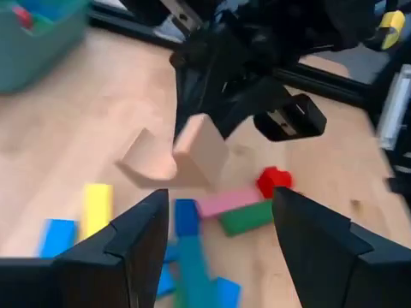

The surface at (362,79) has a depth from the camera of 25.4 inches.
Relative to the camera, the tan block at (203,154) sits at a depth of 5.6 inches.
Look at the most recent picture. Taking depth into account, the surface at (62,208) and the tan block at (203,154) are 8.0 inches apart.
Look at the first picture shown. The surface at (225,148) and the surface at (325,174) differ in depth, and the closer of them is the surface at (225,148).
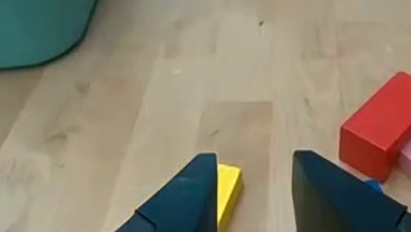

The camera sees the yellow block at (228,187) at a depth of 10.5 inches.
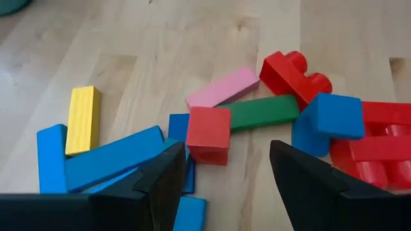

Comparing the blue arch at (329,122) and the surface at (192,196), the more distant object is the surface at (192,196).
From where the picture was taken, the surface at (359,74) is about 8.7 inches away.
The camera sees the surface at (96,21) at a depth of 10.9 inches.
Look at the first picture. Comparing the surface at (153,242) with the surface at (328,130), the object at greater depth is the surface at (328,130).
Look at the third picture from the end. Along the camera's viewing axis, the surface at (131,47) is 20.0 inches out.
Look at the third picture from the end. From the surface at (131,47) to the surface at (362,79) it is 20.2 inches.
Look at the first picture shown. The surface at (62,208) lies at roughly 10.8 inches from the camera.
